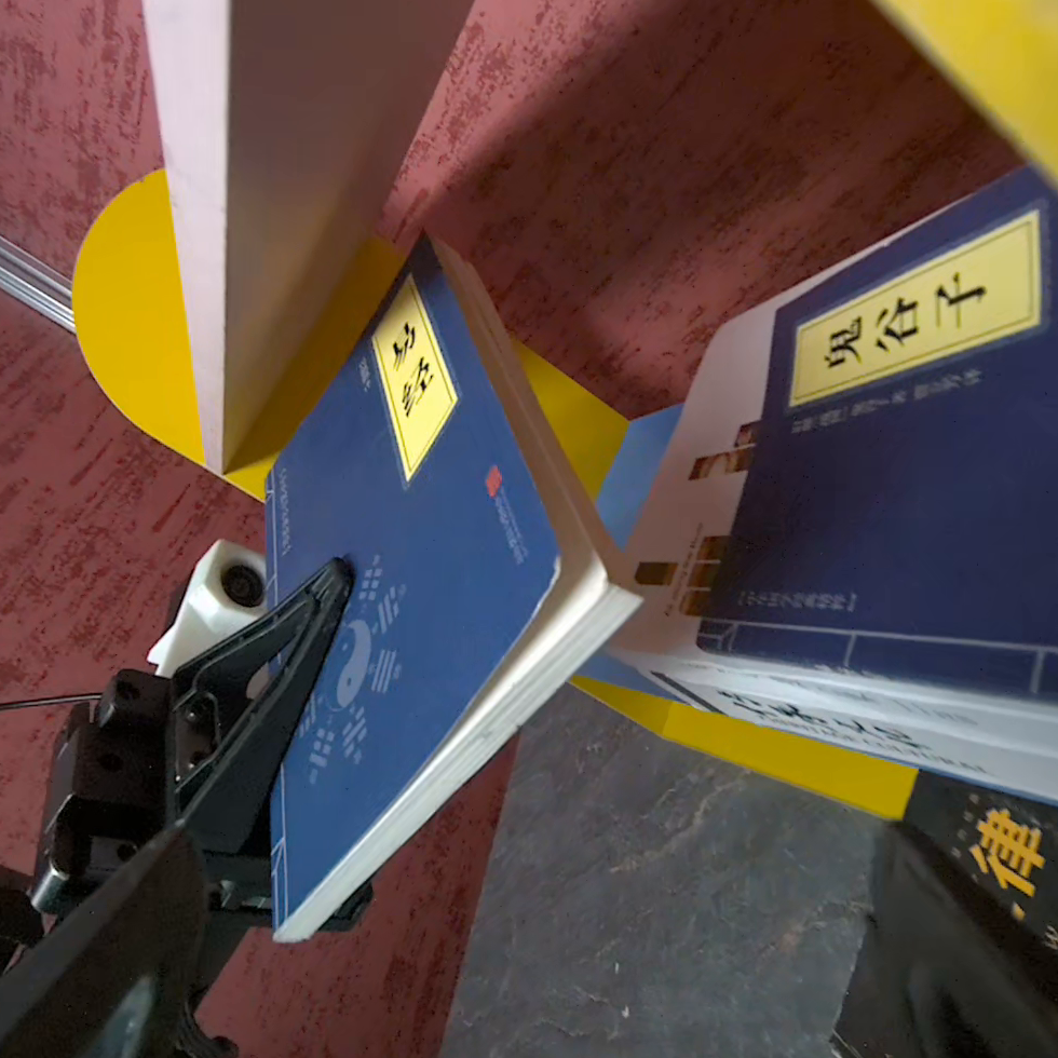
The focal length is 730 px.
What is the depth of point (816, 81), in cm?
45.2
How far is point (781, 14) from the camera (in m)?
0.43
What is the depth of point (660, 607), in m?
0.30
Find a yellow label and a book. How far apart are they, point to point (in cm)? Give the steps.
Yellow label: pixel (952, 306), depth ≈ 20.6 cm
Book: pixel (420, 482), depth ≈ 21.2 cm
Gap across the image ≈ 15.8 cm
Depth gap = 21.2 - 20.6 = 0.6 cm
Distance = √(gap across the image² + depth gap²) = √(15.8² + 0.6²) = 15.8 cm
